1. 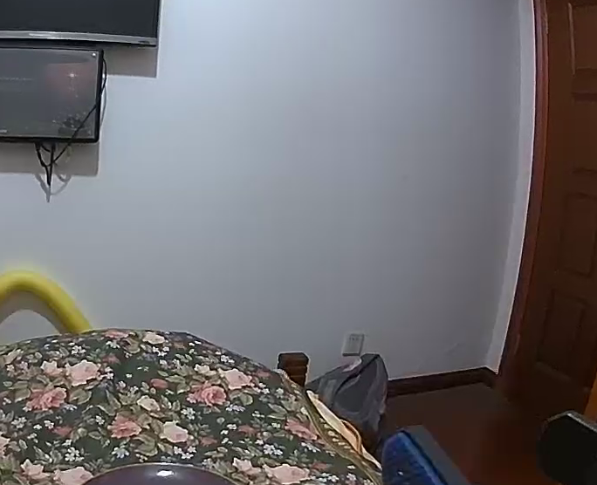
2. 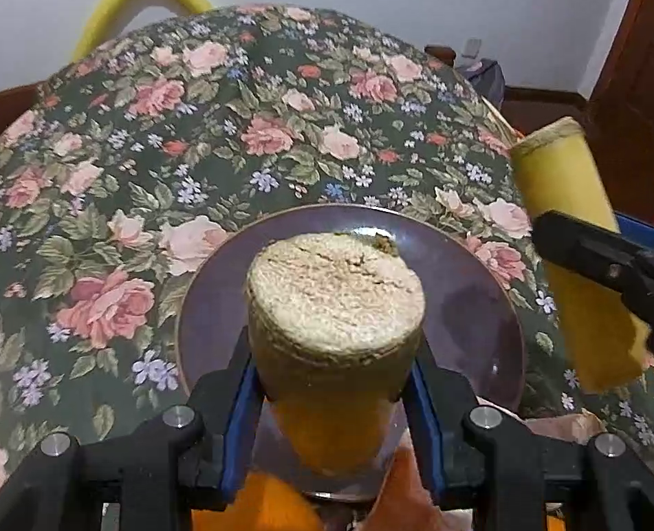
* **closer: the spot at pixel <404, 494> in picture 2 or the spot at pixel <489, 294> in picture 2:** spot at pixel <404, 494> in picture 2
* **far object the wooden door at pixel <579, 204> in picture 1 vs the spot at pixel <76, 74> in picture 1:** wooden door at pixel <579, 204> in picture 1
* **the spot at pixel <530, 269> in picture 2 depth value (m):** 0.3
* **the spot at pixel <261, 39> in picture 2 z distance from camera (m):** 0.5
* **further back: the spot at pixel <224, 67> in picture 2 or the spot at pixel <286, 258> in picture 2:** spot at pixel <224, 67> in picture 2
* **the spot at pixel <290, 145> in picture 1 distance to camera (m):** 1.9
